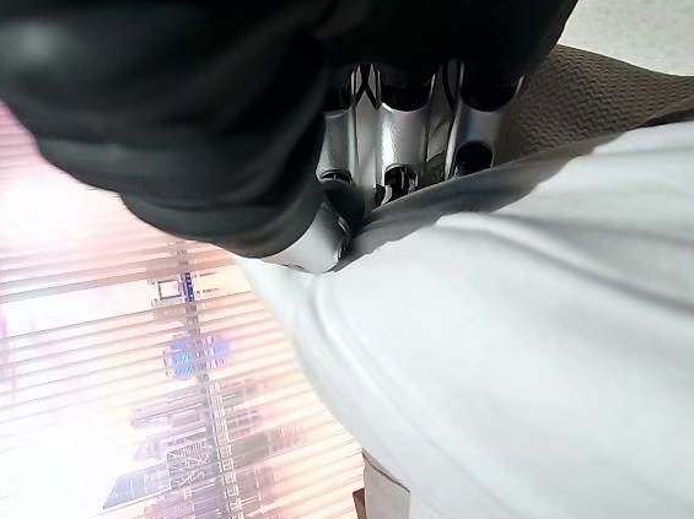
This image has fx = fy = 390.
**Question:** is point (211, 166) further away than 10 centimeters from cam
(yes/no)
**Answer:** No.

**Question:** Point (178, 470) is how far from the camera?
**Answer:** About 83.2 centimeters.

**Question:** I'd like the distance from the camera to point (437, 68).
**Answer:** About 9.9 centimeters.

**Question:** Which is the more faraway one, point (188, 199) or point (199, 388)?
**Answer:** Point (199, 388).

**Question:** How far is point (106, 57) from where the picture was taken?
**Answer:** About 4.6 centimeters.

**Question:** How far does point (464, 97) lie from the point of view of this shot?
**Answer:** About 10.6 centimeters.

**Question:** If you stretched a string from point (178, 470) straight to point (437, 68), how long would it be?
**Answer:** About 98.2 centimeters.

